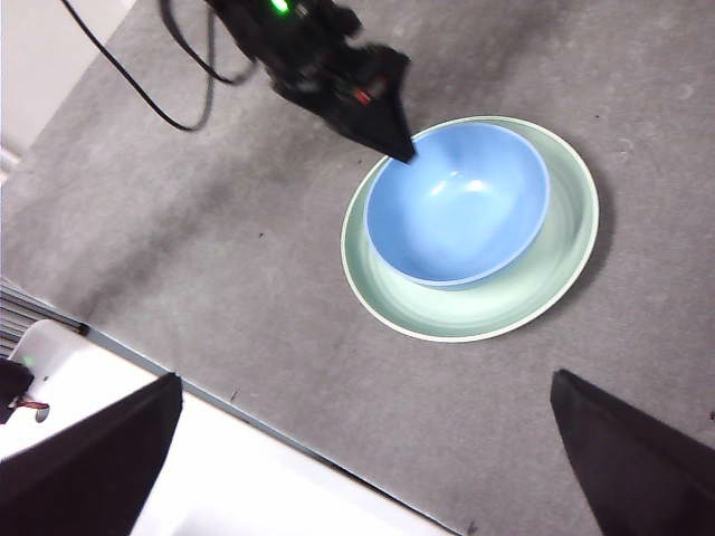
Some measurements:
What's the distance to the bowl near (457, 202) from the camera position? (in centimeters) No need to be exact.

43 cm from the camera.

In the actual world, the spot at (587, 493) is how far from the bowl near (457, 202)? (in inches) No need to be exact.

Roughly 14 in in a straight line.

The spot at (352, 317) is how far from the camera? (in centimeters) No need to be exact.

Roughly 42 cm from the viewpoint.

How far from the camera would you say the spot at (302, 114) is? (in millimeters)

Roughly 553 mm.

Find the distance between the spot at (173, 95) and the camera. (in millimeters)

About 664 mm from the camera.

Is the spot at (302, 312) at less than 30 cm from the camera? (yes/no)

no

